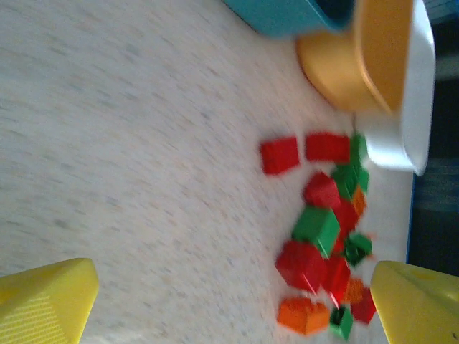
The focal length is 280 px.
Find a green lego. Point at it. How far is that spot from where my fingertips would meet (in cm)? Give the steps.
Where the fingertips would meet: at (233, 274), depth ≈ 9.3 cm
Green lego: at (318, 226), depth ≈ 27.8 cm
Ahead = object depth - fingertip depth = 27.8 - 9.3 = 18.5 cm
Right of the fingertips ≈ 8.7 cm
Down from the fingertips ≈ 2.0 cm
Straight-line distance = √(ahead² + right² + down²) = √(18.5² + 8.7² + 2.0²) = 20.5 cm
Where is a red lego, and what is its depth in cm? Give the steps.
Location: (280, 153)
Opposite edges: (277, 139), (282, 172)
Apparent span = √((282 - 277)² + (172 - 139)²) = 33 px
Real span ≈ 3.0 cm
Distance from the camera = focal length × real span / apparent span = 280 × 3.0 / 33 = 25.5 cm
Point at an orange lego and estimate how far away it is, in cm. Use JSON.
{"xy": [303, 317], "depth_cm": 25.7}
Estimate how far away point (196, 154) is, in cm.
20.0
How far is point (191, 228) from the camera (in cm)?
19.8
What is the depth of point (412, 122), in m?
0.475
